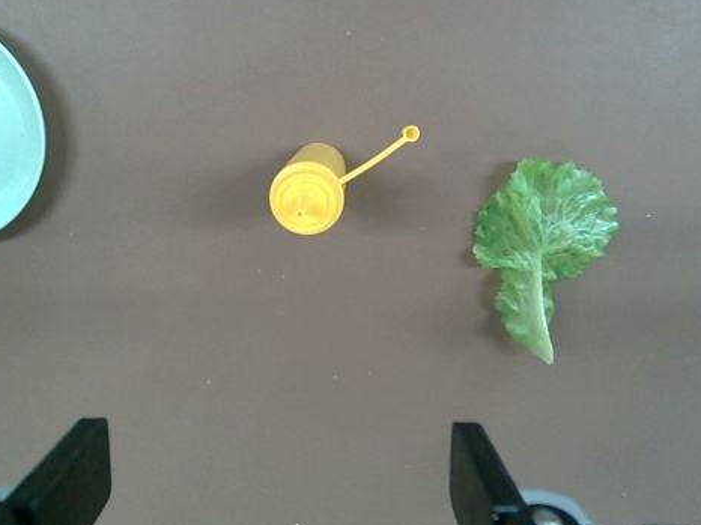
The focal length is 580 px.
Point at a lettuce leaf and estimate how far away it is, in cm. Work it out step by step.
Location: (549, 221)
Edge pixels: (502, 314), (574, 166)
Apparent size = √((574 − 502)² + (314 − 166)²) = 165 px
True size ≈ 13.9 cm
Distance = focal length × true size ÷ apparent size = 580 × 13.9 ÷ 165 = 48.9 cm
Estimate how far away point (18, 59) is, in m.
0.494
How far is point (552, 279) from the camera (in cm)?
50.9
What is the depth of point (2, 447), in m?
0.582
